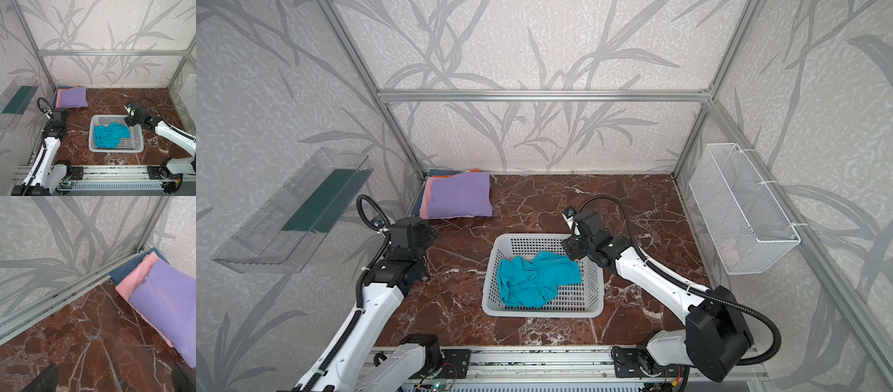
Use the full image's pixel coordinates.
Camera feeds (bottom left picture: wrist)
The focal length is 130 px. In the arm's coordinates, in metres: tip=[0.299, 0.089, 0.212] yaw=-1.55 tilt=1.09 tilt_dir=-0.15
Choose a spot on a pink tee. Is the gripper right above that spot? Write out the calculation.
Pink tee: pixel (135, 282)
Going straight down, the gripper lands at: (81, 383)
Error right in the picture ≈ 0.105 m
Error up in the picture ≈ 0.212 m
Picture right, in the arm's axes = (cos(yaw), sin(yaw)) = (cos(-1.55), sin(-1.55)) = (0.021, -1.000)
Picture up, in the arm's axes = (-sin(yaw), cos(yaw)) = (1.000, 0.021)
Move = error right × picture right + error up × picture up = 0.105 × (0.021, -1.000) + 0.212 × (1.000, 0.021) = (0.214, -0.101) m
Target = tip + move = (0.299, 0.089) + (0.214, -0.101) = (0.513, -0.012) m
Length of the move = √(0.214² + (-0.101)²) = 0.237 m
Lined up (within 0.02 m)? 0.237 ≥ 0.02, so no
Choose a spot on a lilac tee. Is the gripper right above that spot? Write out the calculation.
Lilac tee: pixel (173, 306)
Going straight down, the gripper lands at: (81, 383)
Error right in the picture ≈ 0.184 m
Error up in the picture ≈ 0.142 m
Picture right, in the arm's axes = (cos(yaw), sin(yaw)) = (cos(-1.55), sin(-1.55)) = (0.021, -1.000)
Picture up, in the arm's axes = (-sin(yaw), cos(yaw)) = (1.000, 0.021)
Move = error right × picture right + error up × picture up = 0.184 × (0.021, -1.000) + 0.142 × (1.000, 0.021) = (0.146, -0.181) m
Target = tip + move = (0.299, 0.089) + (0.146, -0.181) = (0.445, -0.092) m
Length of the move = √(0.146² + (-0.181)²) = 0.233 m
Lined up (within 0.02 m)? 0.233 ≥ 0.02, so no
